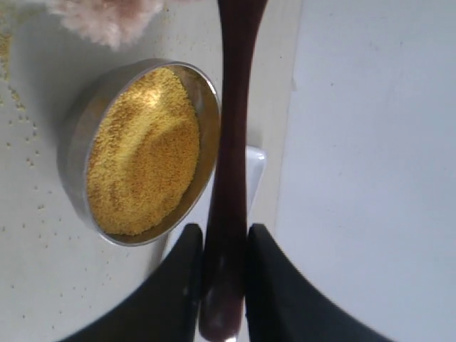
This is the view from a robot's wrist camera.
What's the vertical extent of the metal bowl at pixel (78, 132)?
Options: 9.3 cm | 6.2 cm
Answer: 6.2 cm
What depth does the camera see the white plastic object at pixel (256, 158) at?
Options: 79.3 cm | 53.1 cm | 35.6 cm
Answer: 53.1 cm
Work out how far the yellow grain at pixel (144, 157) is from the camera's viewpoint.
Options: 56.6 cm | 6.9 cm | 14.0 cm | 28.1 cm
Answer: 28.1 cm
